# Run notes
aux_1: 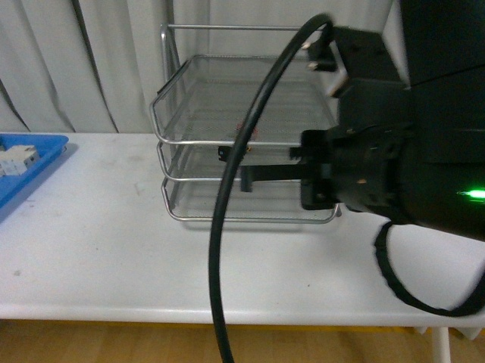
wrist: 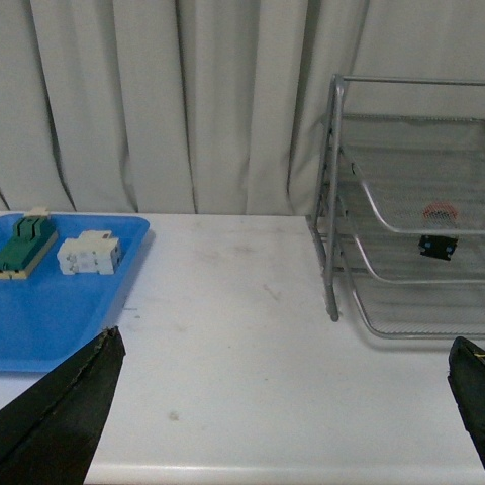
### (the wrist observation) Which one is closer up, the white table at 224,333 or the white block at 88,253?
white table

